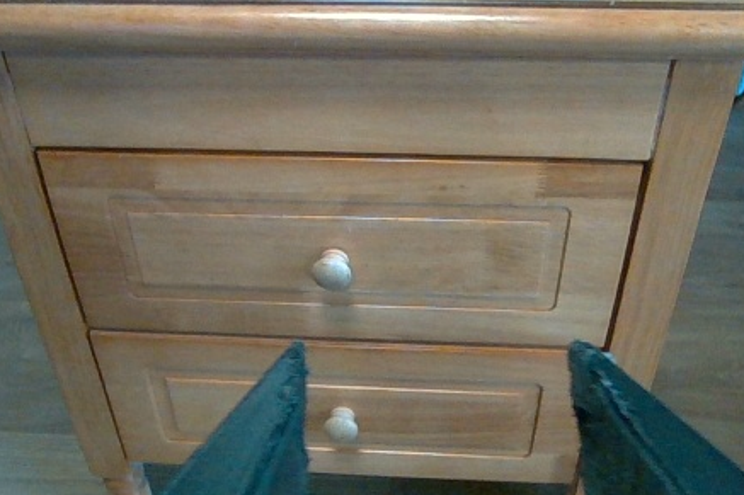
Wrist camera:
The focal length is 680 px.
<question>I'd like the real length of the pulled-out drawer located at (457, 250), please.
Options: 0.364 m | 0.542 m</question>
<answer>0.364 m</answer>
